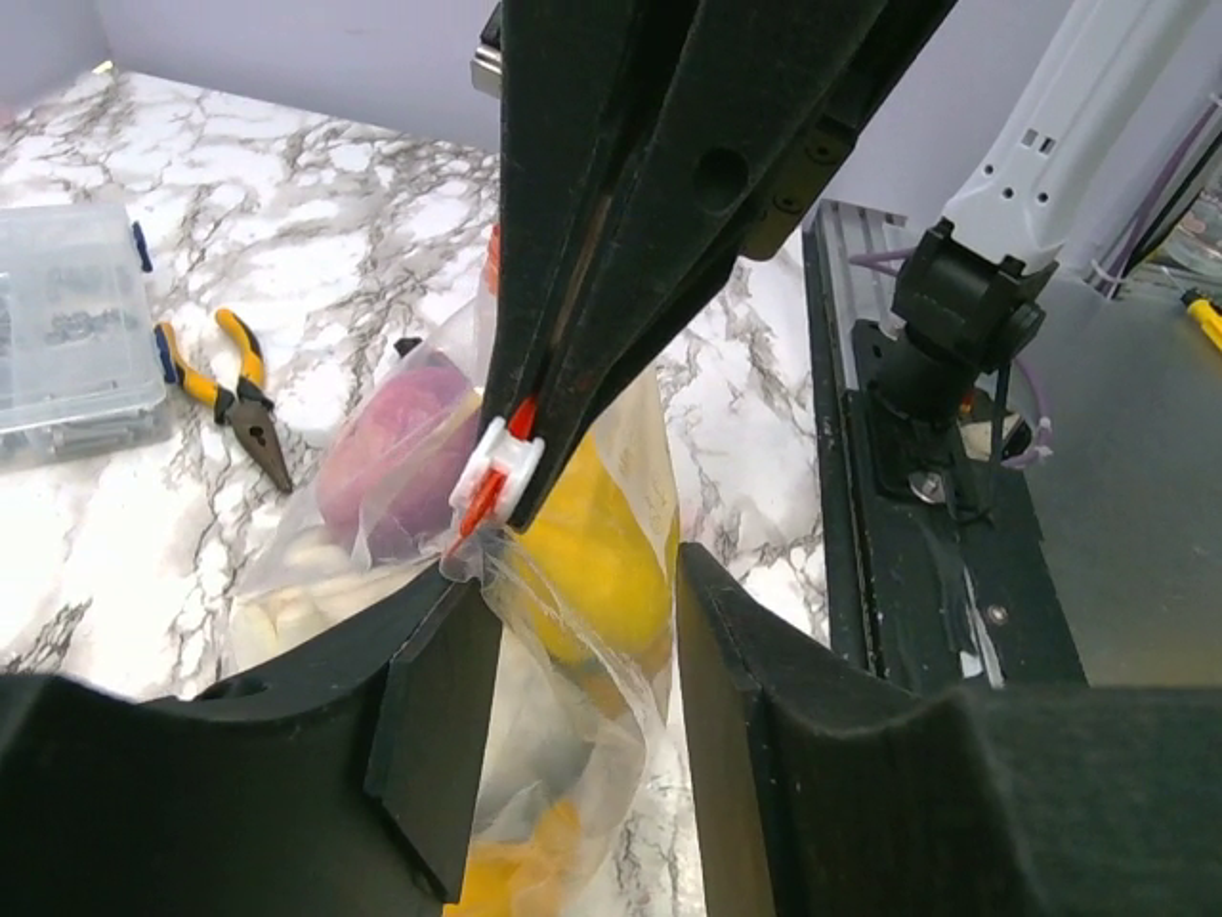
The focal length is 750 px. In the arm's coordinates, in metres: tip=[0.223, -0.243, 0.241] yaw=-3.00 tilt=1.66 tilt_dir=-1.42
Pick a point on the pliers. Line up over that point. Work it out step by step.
Pliers: at (243, 409)
Going straight down, the gripper lands at: (551, 754)
Gap right in the image ≈ -0.190 m
Gap up in the image ≈ 0.245 m
Image right, in the arm's axes = (cos(yaw), sin(yaw)) = (cos(-3.00), sin(-3.00)) = (-0.990, -0.141)
Image up, in the arm's axes = (-sin(yaw), cos(yaw)) = (0.141, -0.990)
Move = gap right · image right + gap up · image up = -0.190 · (-0.990, -0.141) + 0.245 · (0.141, -0.990) = (0.223, -0.216) m
New position = tip + move = (0.223, -0.243) + (0.223, -0.216) = (0.446, -0.459) m
Distance to move = √(0.223² + (-0.216)²) = 0.310 m
Lined up already (within 0.02 m)? 0.310 ≥ 0.02, so no
